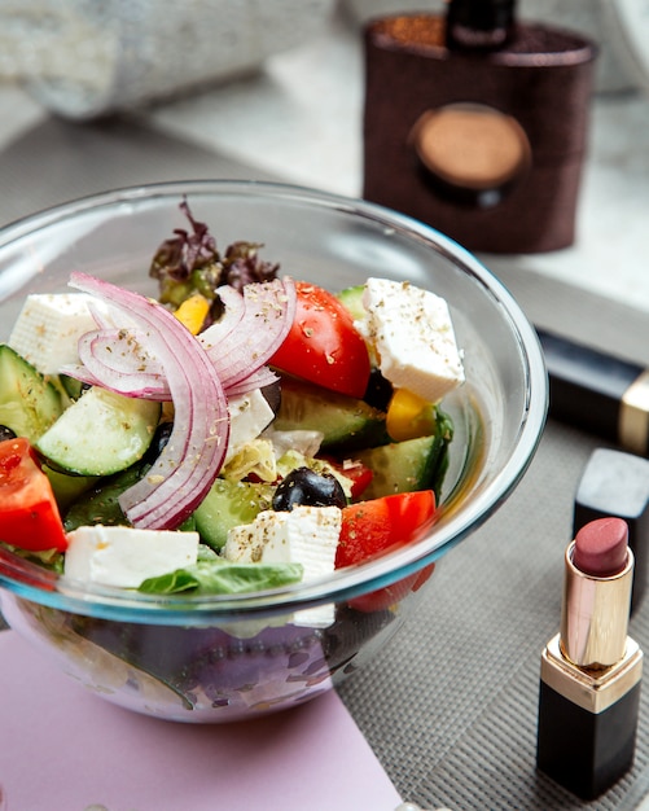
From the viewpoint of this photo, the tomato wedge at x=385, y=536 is 42.6 centimeters away.
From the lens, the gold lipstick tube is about 42.9 centimeters away.
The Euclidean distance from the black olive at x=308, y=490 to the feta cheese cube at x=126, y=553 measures 5.4 centimeters.
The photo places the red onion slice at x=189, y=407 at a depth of 43.3 centimeters.
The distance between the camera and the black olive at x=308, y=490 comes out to 43.0 centimeters.
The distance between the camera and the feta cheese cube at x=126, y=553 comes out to 40.0 centimeters.
